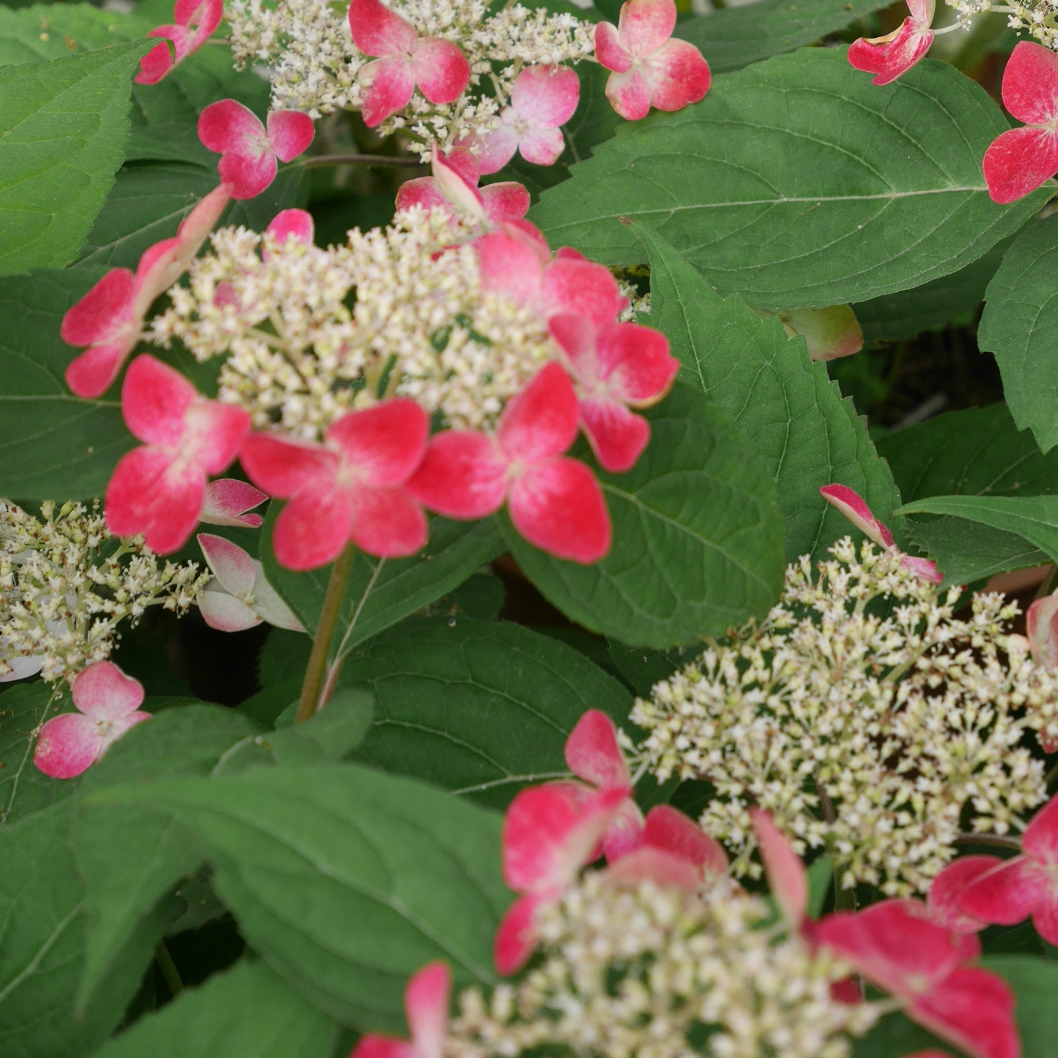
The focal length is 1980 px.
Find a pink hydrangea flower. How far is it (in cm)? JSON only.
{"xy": [131, 301], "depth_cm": 33.0}
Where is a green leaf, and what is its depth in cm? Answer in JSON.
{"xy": [802, 184], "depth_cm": 41.8}
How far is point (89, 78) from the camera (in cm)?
38.9
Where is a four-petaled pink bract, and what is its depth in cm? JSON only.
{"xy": [169, 454], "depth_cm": 31.7}
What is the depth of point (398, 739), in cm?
35.9
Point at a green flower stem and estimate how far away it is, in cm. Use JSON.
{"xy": [324, 636], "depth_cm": 34.4}
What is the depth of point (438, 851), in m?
0.289
